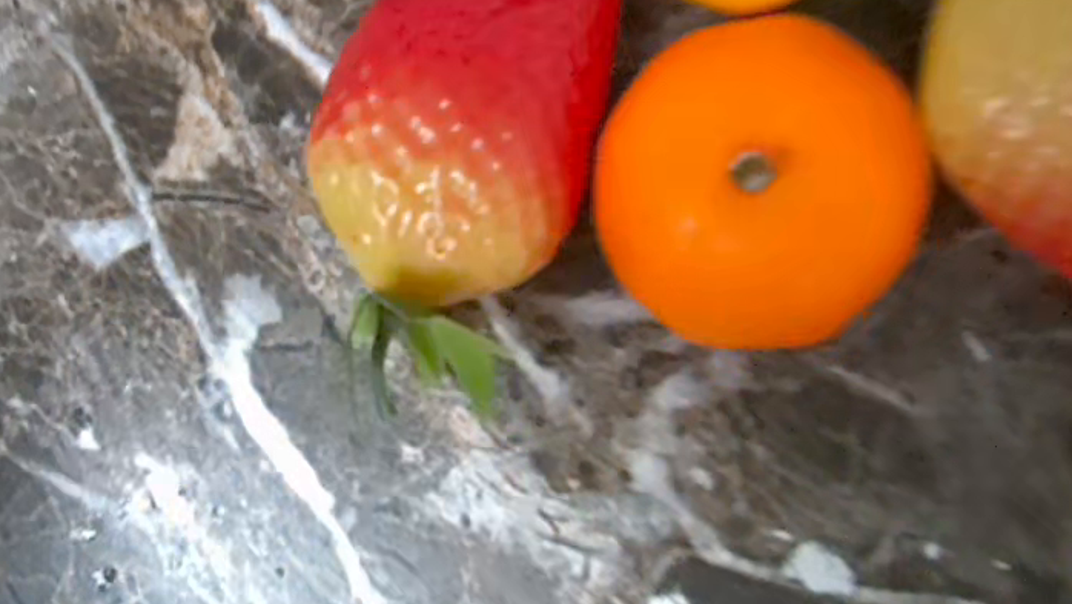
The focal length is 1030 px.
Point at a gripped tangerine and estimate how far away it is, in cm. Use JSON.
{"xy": [764, 162], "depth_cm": 12.7}
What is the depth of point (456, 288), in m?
0.144
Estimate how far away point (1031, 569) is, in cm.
15.0
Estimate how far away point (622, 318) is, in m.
0.163
